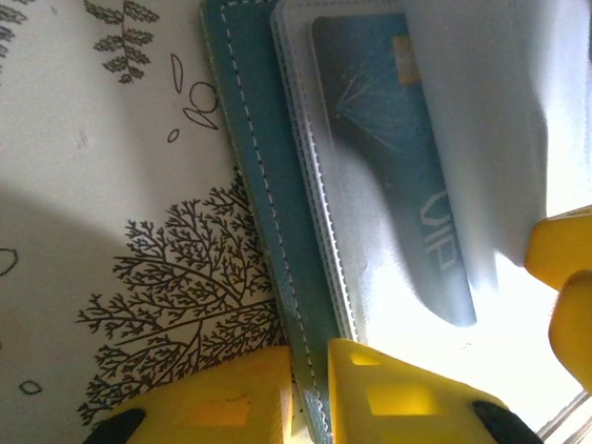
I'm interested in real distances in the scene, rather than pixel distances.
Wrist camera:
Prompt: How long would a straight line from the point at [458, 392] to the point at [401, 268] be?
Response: 4.0cm.

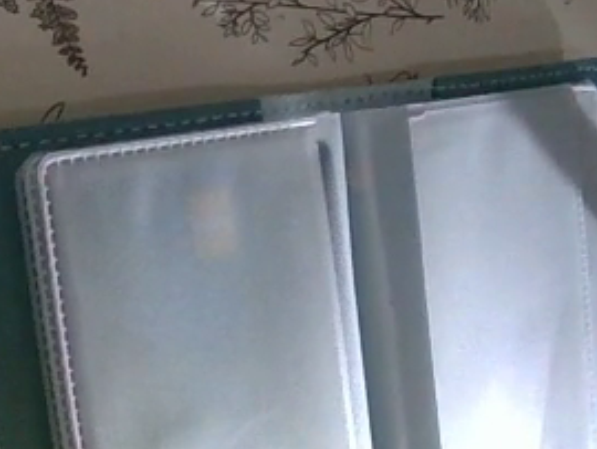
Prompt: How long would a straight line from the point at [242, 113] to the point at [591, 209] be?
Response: 9.4cm.

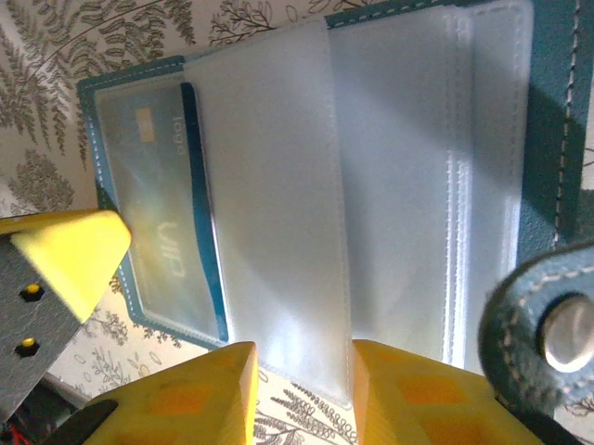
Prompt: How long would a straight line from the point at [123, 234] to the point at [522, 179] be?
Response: 13.3cm.

